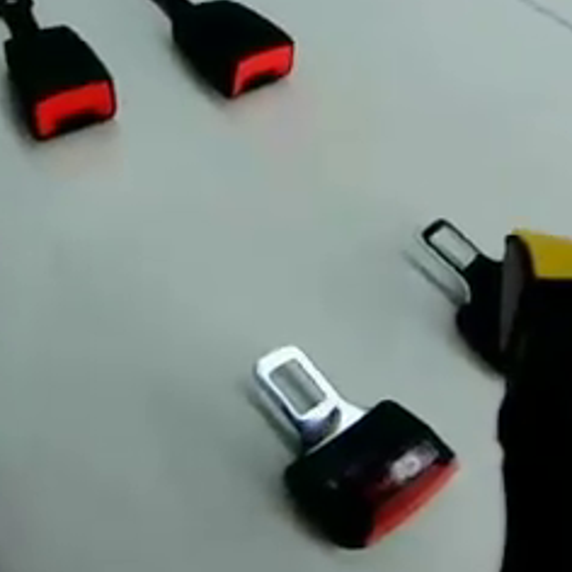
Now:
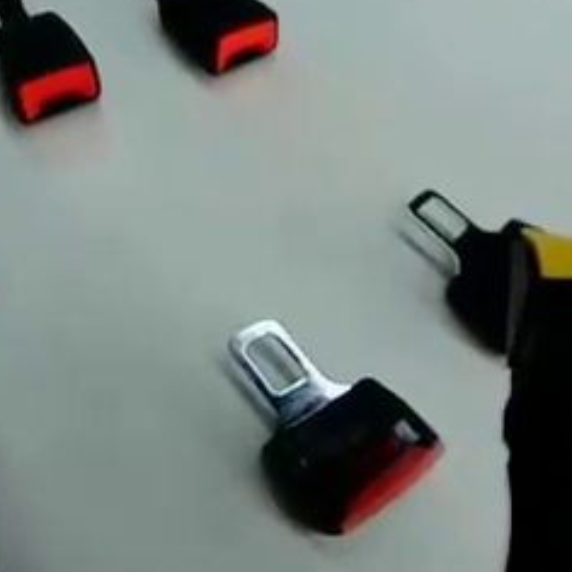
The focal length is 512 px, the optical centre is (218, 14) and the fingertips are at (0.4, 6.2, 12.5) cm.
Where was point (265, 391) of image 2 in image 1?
[289, 415]
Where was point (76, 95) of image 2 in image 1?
[92, 114]
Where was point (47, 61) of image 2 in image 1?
[61, 77]
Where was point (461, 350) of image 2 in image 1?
[472, 373]
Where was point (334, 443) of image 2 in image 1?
[356, 462]
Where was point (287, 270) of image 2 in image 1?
[302, 298]
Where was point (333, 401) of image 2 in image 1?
[354, 422]
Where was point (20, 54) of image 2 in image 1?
[32, 68]
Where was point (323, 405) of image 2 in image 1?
[345, 427]
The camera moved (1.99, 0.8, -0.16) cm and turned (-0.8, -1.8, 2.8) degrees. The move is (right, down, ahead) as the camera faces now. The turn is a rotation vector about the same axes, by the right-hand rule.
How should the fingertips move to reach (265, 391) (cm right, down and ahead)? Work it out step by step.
Same point in image 1: (289, 415)
Lens distortion: too large to triangulate
Depth by eye ≈ 14.8 cm
Right of the camera ≈ 1.7 cm
Down from the camera ≈ 13.6 cm
Offset = (right, down, depth) - fingertips = (1.7, 13.6, 14.8) - (0.4, 6.2, 12.5) = (1.3, 7.4, 2.3) cm
Would the fingertips close on that exact spot? no
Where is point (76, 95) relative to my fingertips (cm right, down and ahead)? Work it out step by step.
Same point in image 1: (92, 114)
Lens distortion: small
With the camera's turn undone = (92, 114) rotated by (0.8, 1.8, -2.8) degrees = (114, 112)
Parallax in x = 114 - 76 = 38 px
Pixels from centre = 114 - 218 = -104 px
Depth = (focal length · move right - pixels from centre · move ahead) / parallax = (512 · 1.99 - (-104) · (-0.16)) / 38 = (1018.88 - 16.64) / 38 = 1002.24 / 38 = 26.4 cm
Right of the camera ≈ -7.6 cm
Down from the camera ≈ 4.3 cm
Offset = (right, down, depth) - fingertips = (-7.6, 4.3, 26.4) - (0.4, 6.2, 12.5) = (-8.0, -1.9, 13.9) cm
Would the fingertips close on that exact spot? no
